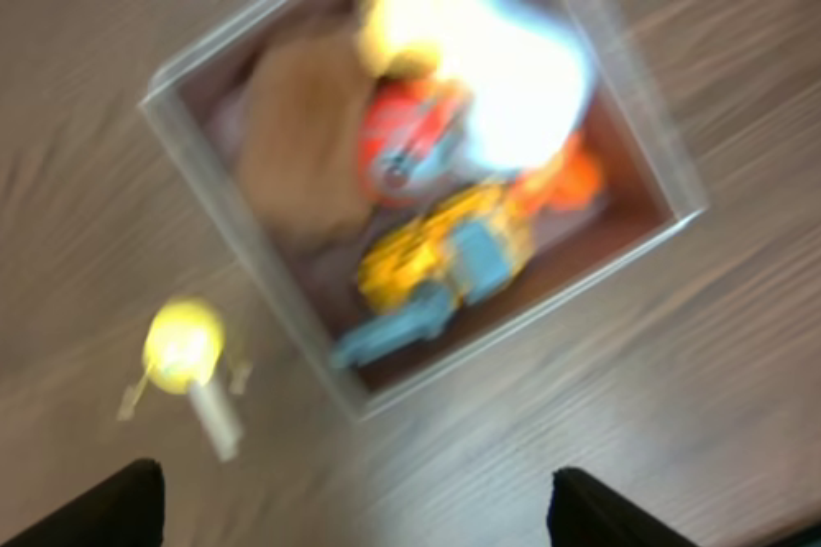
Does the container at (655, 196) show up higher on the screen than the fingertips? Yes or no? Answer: Yes
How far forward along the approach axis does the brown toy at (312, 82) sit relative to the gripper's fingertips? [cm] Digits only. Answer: 20.3
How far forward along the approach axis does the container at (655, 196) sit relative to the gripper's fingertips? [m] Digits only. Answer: 0.199
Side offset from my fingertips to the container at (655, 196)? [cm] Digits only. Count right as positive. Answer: +15.3
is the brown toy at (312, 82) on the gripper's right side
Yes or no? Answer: No
